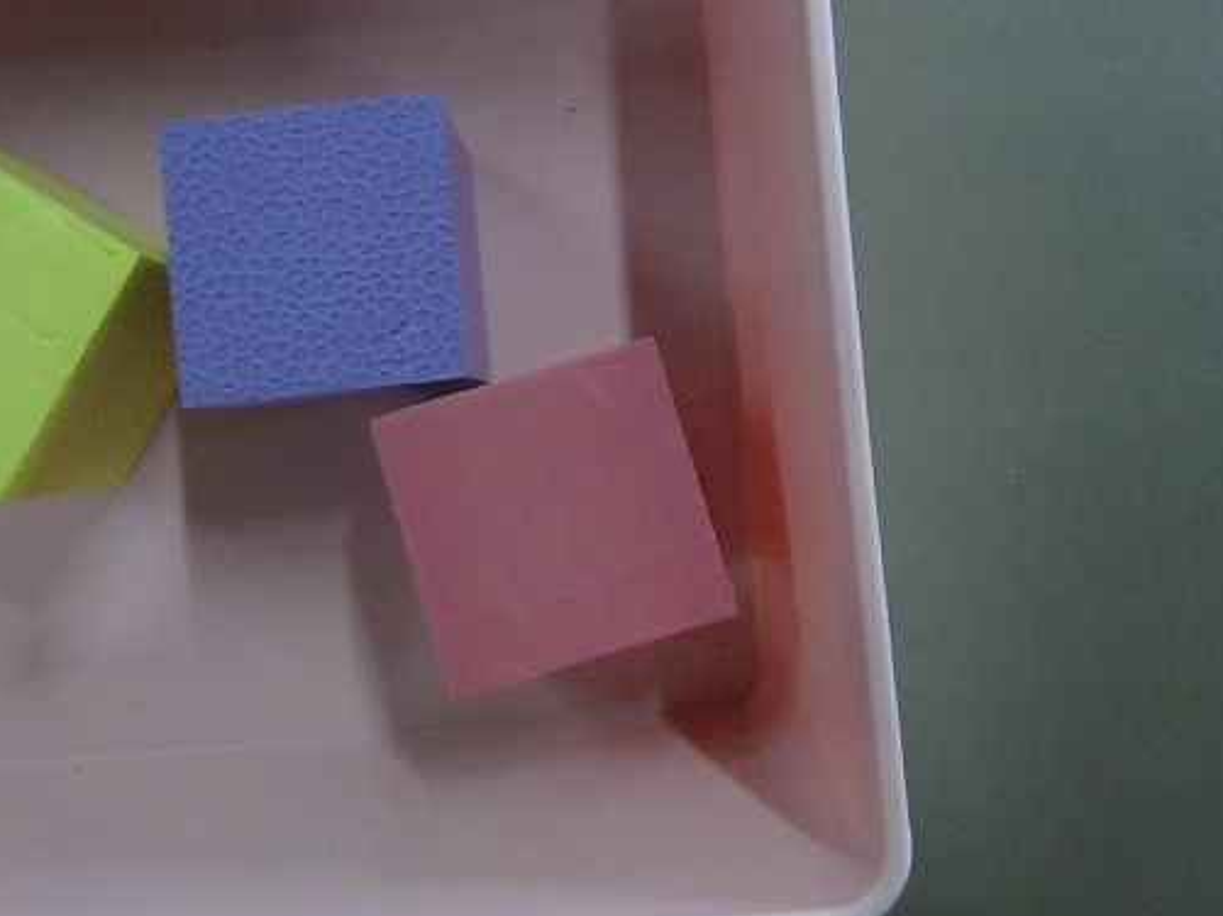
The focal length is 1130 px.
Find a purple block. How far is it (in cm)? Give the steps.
Pixel: (323, 247)
Opposite edges: (308, 109), (335, 391)
Size in pixels = sqrt((335 - 308)^2 + (391 - 109)^2) = 283 px
Physical size ≈ 6.0 cm
Distance from the camera = focal length * physical size / size in pixels = 1130 * 6.0 / 283 = 24.0 cm
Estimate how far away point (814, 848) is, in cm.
21.4
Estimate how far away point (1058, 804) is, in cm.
28.9
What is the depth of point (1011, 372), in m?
0.29
